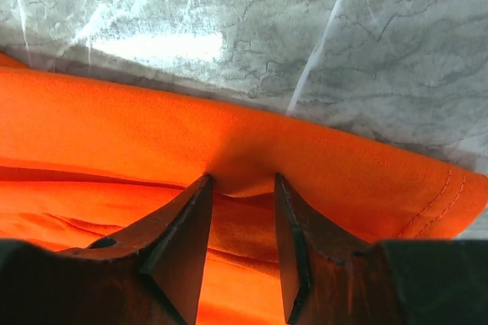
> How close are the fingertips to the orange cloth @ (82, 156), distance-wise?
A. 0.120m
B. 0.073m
B
